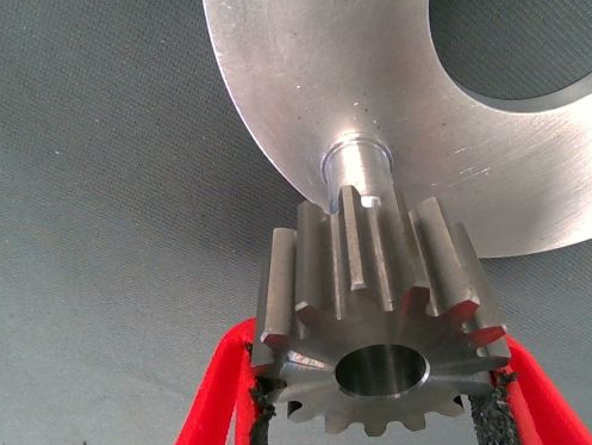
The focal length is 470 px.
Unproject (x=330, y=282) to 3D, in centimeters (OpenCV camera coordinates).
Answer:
(0.5, 0.9, 7.0)

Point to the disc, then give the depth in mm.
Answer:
(328, 41), 92 mm

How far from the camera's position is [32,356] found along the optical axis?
0.529 feet

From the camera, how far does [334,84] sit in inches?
3.83

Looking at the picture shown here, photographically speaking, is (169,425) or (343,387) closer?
(343,387)

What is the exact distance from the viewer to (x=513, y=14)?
0.093 m

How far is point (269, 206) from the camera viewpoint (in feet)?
0.405

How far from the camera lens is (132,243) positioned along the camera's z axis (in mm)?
132

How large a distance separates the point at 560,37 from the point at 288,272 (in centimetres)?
7.8

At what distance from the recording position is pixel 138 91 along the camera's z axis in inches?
4.14

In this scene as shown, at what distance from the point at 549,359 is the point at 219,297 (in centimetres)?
12.0

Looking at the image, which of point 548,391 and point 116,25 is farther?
point 116,25

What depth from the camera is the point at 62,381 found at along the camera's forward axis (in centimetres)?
17.0

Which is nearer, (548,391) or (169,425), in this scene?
(548,391)

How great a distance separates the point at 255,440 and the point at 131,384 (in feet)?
0.373

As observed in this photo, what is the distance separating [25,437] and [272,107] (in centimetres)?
17.8

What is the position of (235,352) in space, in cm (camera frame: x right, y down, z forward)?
(-1.0, 2.2, 8.0)

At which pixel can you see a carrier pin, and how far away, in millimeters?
[357,161], 97 millimeters

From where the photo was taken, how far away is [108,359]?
16.3cm
